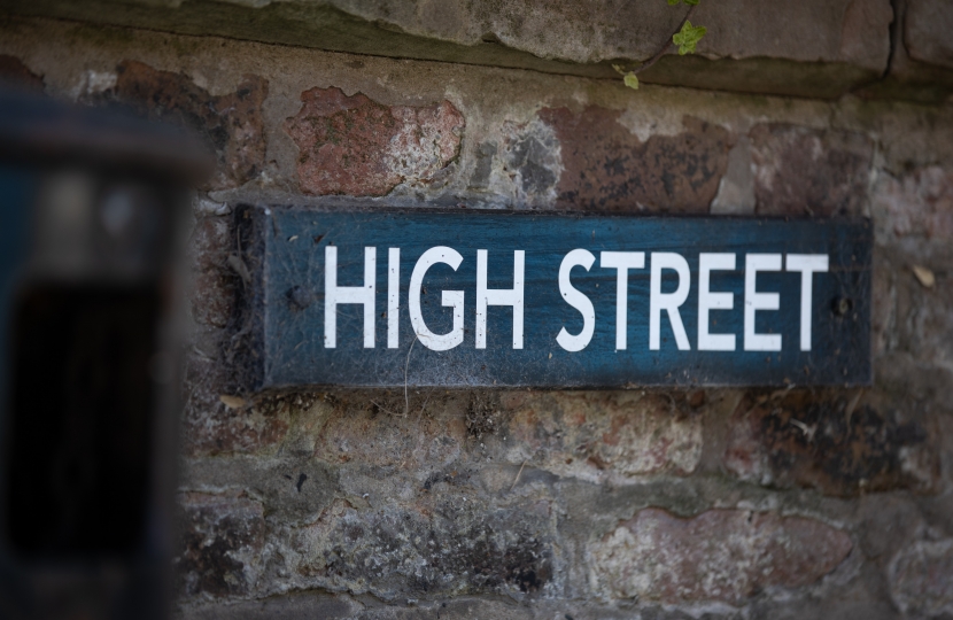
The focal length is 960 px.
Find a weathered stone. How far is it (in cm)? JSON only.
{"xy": [428, 549], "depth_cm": 78.0}
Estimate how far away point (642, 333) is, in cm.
76.9
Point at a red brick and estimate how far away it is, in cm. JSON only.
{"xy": [714, 556], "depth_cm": 82.3}
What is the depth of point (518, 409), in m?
0.797
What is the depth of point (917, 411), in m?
0.865
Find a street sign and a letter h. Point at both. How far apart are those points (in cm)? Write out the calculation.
Street sign: at (552, 299), depth ≈ 75.8 cm
Letter h: at (348, 295), depth ≈ 73.3 cm
Offset in the image plane ≈ 15.8 cm
Depth offset = 75.8 − 73.3 = 2.5 cm
Straight-line distance = √(offset in the image plane² + depth offset²) = √(15.8² + 2.5²) = 16.0 cm
